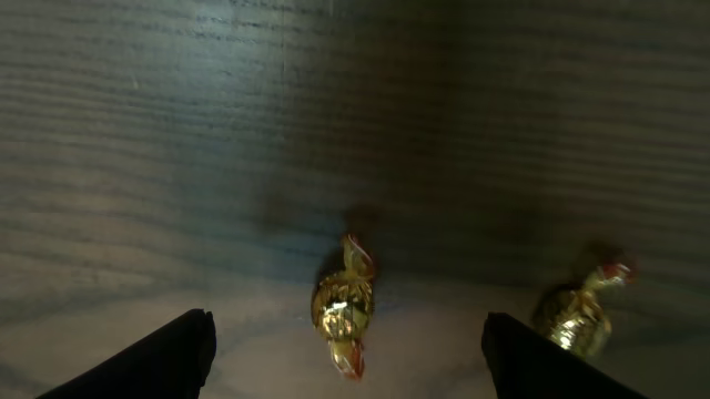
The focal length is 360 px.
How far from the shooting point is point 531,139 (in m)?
0.108

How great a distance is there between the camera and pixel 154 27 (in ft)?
0.319

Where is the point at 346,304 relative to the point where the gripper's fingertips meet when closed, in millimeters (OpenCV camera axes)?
(-2, 1, 14)

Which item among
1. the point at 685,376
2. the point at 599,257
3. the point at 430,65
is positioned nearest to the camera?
the point at 430,65

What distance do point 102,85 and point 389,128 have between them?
0.274 feet

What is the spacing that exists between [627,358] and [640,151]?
0.282 ft

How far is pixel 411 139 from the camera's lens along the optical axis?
0.357ft

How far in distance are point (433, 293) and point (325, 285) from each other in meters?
0.040

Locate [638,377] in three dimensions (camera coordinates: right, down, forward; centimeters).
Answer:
(11.5, 7.1, 14.6)

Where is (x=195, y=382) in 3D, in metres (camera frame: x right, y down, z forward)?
(-0.038, 0.044, 0.088)

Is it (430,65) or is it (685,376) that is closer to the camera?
(430,65)

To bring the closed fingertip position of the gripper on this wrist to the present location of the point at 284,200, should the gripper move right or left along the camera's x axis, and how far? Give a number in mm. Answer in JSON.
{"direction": "left", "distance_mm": 22}

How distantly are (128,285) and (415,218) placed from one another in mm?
104

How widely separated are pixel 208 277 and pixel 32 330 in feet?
0.244

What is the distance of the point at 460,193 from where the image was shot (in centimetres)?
11.5

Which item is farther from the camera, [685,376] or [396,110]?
[685,376]

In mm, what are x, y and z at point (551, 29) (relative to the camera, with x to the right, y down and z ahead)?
(54, -47, 97)

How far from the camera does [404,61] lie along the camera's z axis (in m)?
0.101

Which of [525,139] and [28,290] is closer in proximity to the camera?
[525,139]

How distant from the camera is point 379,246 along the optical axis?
12.3 cm

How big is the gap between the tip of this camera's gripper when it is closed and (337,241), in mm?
29

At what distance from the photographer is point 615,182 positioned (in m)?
0.114

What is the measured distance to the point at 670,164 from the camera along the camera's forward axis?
111mm

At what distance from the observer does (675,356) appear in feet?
0.463

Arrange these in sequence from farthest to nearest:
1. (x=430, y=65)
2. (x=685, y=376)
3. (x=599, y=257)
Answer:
(x=685, y=376) → (x=599, y=257) → (x=430, y=65)

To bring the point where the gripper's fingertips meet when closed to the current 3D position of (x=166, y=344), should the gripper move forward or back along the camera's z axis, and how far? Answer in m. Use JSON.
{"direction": "back", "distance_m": 0.025}

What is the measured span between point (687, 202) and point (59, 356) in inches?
9.15
